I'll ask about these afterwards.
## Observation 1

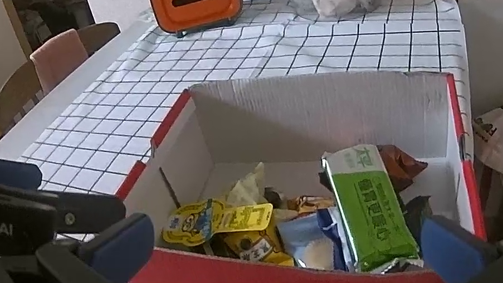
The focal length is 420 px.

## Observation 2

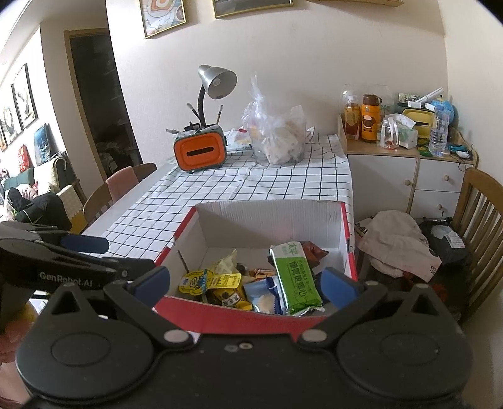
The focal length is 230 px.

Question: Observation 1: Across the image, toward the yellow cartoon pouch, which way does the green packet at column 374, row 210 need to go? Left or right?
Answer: left

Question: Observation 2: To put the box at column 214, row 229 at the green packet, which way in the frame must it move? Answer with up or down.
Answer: down

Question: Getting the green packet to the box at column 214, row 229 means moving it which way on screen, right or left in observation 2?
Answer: left

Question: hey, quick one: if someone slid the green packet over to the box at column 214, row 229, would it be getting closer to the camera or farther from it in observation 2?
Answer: farther

